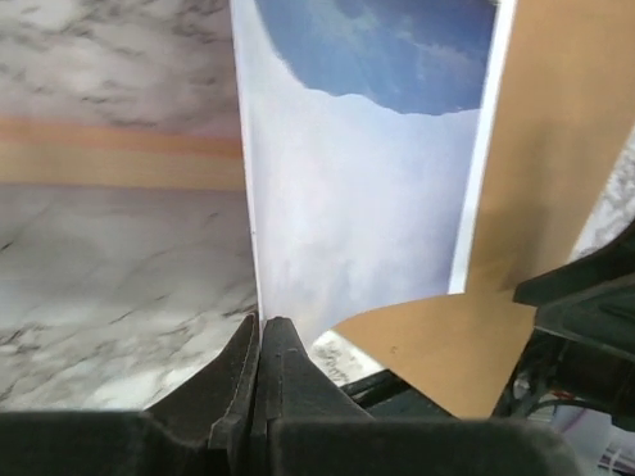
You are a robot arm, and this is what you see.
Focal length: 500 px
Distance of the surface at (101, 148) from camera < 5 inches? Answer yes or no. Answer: no
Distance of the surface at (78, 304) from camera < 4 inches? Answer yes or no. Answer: no
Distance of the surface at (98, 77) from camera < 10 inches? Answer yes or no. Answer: yes
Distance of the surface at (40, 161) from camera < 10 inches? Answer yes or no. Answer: yes
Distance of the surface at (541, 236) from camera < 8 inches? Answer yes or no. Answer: no
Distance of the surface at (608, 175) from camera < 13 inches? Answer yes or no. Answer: no
